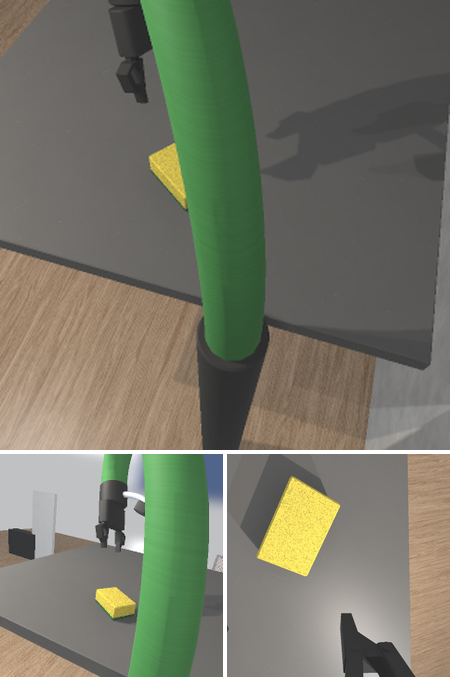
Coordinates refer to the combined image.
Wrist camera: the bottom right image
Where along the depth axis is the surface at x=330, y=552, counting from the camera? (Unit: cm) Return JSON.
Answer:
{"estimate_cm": 25.3}
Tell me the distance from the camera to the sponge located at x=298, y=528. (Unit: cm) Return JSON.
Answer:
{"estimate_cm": 19.6}
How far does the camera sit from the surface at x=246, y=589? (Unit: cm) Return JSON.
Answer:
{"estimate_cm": 22.9}
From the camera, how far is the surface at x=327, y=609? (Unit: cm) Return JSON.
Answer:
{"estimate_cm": 27.5}
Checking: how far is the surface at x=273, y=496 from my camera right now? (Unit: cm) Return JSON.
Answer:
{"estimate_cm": 21.1}
